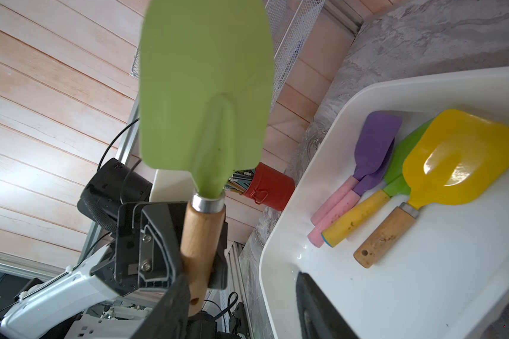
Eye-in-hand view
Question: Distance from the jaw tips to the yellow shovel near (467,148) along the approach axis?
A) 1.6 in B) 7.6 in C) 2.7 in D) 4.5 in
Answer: D

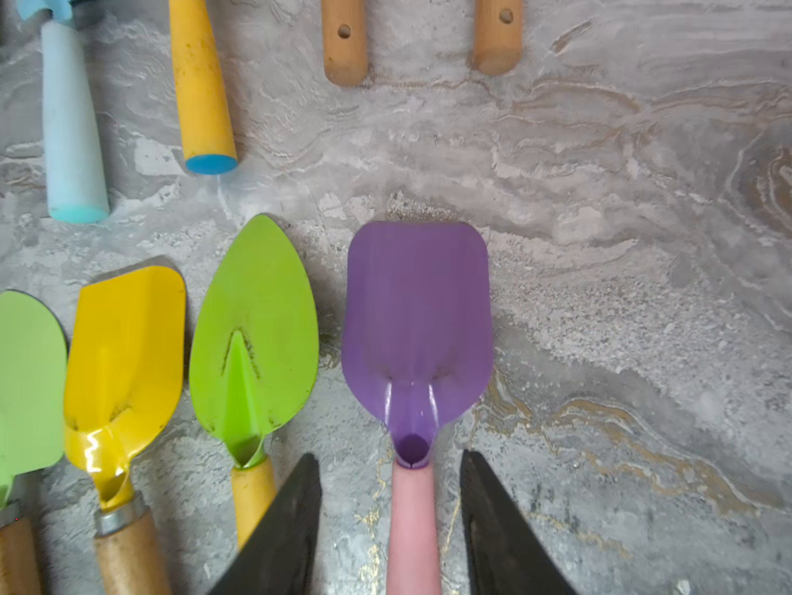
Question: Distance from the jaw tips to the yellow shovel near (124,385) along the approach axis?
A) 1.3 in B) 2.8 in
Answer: B

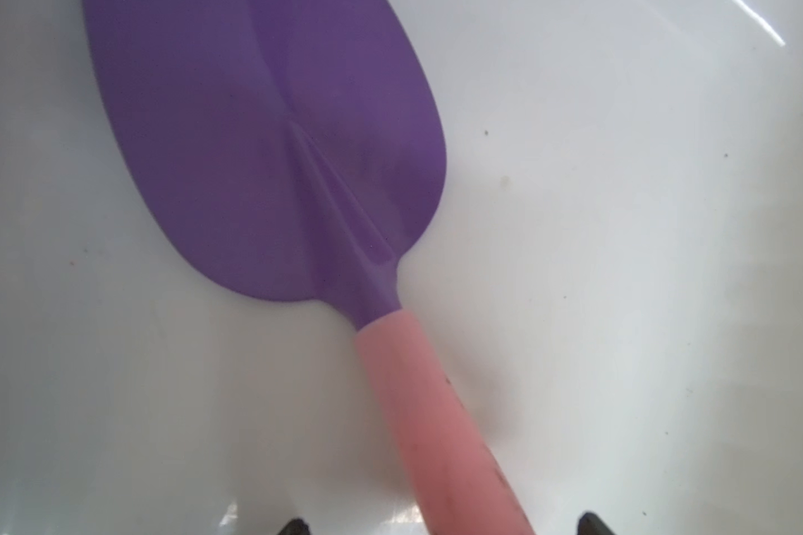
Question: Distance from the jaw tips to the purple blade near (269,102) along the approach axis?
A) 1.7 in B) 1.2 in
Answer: A

